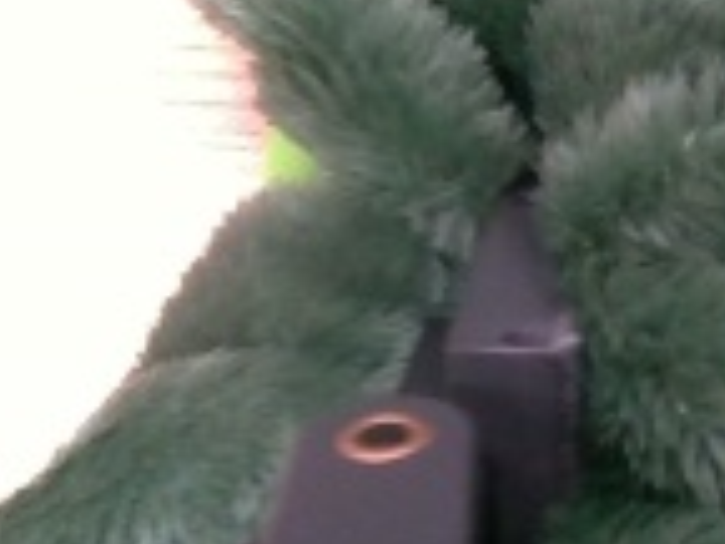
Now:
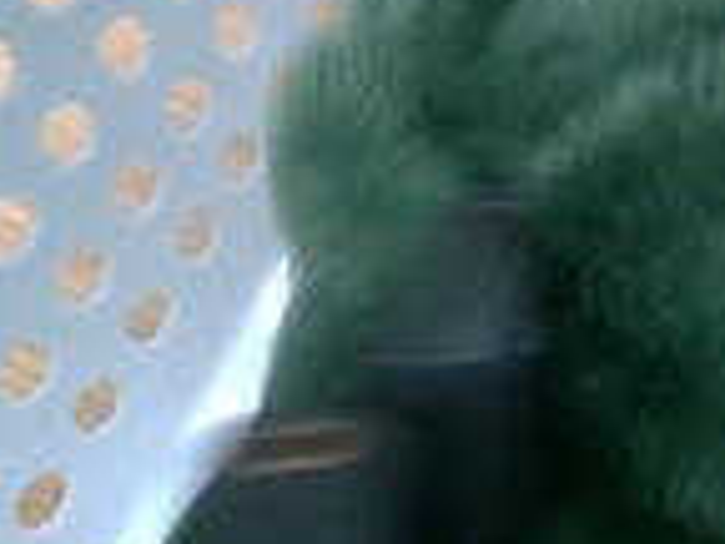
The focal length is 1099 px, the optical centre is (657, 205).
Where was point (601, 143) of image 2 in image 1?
moved
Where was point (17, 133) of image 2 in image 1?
out of view
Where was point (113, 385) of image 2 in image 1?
out of view
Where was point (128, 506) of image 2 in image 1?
out of view
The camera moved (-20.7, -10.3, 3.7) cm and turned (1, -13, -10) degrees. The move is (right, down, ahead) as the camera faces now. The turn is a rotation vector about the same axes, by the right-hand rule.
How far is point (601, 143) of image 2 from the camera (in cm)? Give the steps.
Same point in image 1: it moved, so can't triangulate
Depth by eye ≈ 8.8 cm
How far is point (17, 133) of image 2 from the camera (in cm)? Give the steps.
Same point in image 1: out of view, so can't triangulate
Depth by eye ≈ 14.1 cm
